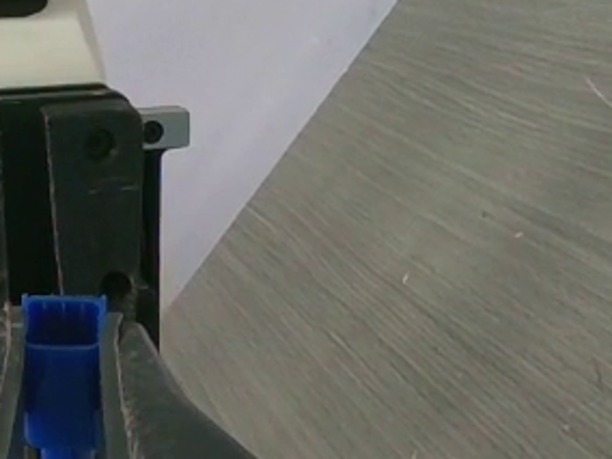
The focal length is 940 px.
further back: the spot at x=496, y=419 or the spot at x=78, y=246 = the spot at x=496, y=419
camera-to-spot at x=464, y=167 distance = 521 mm
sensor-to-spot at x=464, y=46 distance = 583 mm
